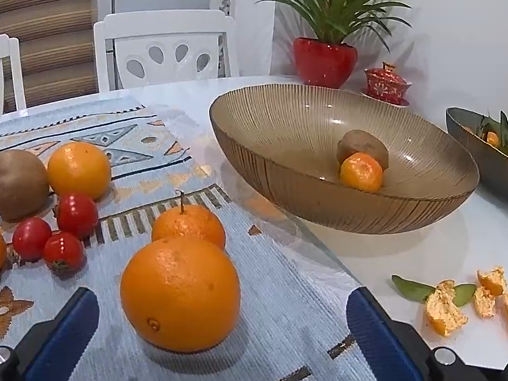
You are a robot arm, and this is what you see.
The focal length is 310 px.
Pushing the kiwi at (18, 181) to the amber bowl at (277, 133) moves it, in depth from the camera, farther
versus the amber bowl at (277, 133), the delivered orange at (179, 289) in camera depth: closer
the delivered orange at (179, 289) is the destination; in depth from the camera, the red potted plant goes closer
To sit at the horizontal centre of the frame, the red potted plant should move left.
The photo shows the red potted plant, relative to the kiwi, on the right.
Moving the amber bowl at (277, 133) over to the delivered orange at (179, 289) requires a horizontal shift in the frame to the left.
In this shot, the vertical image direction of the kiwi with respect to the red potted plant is down.
